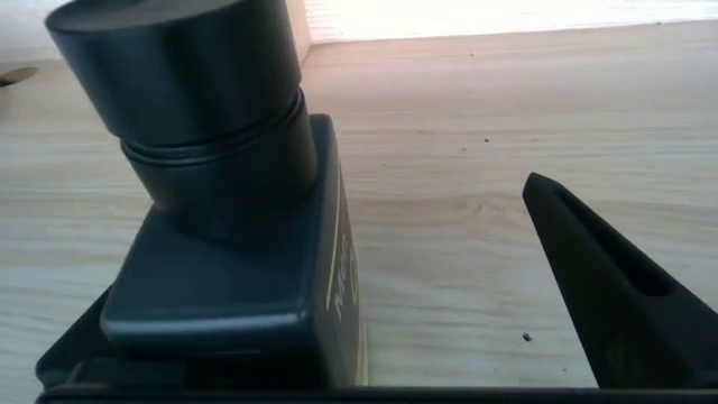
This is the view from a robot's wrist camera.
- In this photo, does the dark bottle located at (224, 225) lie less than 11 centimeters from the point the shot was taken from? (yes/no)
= yes
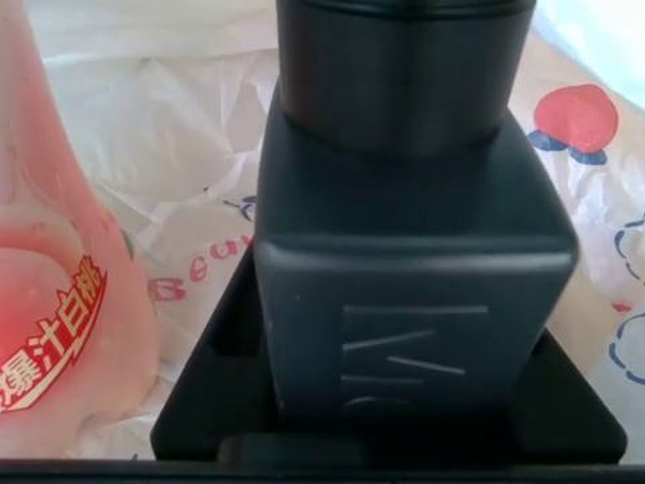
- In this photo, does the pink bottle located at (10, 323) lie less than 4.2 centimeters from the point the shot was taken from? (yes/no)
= no
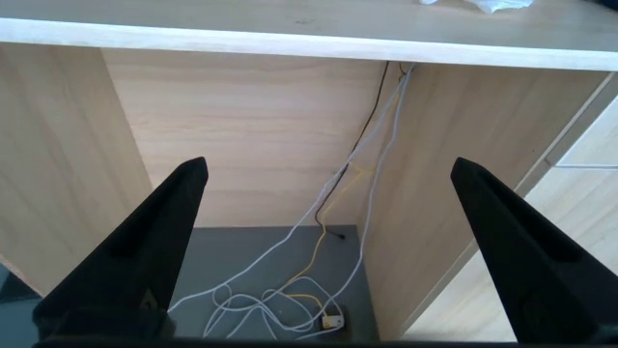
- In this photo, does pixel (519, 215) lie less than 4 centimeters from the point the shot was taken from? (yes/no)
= no
